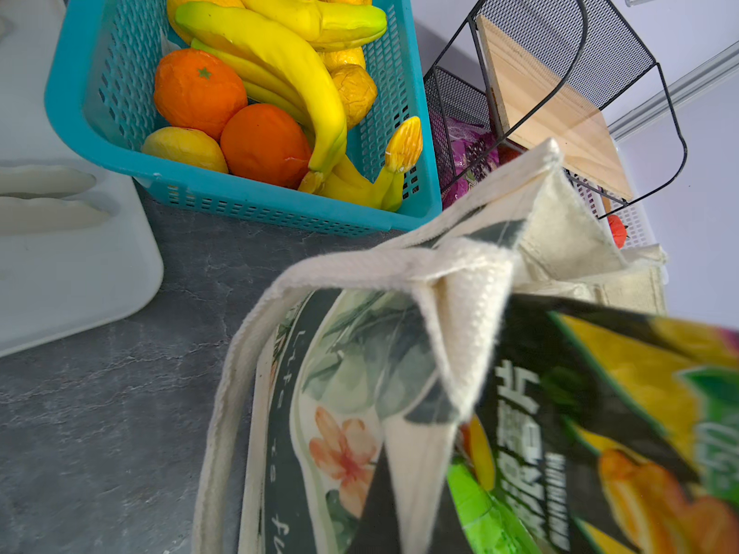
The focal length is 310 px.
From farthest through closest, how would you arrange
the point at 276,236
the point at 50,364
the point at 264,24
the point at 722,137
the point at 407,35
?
the point at 722,137, the point at 407,35, the point at 276,236, the point at 264,24, the point at 50,364

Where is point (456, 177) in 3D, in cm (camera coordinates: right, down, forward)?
(10.1, -10.7, 34.8)

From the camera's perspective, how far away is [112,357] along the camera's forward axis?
0.24m

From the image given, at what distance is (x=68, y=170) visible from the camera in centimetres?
23.5

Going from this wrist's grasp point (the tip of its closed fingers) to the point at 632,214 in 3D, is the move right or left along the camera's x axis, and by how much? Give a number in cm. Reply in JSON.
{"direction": "right", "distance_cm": 59.5}

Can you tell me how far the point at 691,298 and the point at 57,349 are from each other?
3.070 feet

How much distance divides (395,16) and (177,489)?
48.8cm

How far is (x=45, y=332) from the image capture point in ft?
0.74

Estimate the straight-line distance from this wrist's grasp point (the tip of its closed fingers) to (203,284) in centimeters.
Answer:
24.0

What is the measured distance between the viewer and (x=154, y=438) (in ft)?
0.78

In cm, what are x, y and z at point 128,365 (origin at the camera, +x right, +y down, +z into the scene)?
(-17.0, 5.9, 24.2)

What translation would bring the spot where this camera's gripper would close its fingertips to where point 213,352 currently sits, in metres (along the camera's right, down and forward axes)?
(-0.134, 0.008, 0.173)

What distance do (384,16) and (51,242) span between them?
34.1 cm

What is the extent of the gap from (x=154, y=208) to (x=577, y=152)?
0.45 m

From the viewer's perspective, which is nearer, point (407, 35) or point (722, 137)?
point (407, 35)

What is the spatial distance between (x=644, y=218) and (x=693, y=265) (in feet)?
0.42

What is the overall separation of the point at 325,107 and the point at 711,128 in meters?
0.81

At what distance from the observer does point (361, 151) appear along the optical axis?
39.7cm

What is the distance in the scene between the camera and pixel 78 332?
235 mm

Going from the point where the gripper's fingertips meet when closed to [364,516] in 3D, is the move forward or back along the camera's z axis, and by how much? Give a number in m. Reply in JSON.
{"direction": "back", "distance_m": 0.030}

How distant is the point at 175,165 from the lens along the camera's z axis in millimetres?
191

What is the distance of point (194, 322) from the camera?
0.878 ft

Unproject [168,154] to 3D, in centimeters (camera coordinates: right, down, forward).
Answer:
(-14.6, -8.4, 24.4)

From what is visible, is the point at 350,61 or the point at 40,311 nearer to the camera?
the point at 40,311

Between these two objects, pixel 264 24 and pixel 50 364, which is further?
pixel 264 24

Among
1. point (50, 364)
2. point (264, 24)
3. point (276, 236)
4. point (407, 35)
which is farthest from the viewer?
point (407, 35)

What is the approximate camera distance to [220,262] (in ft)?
0.95
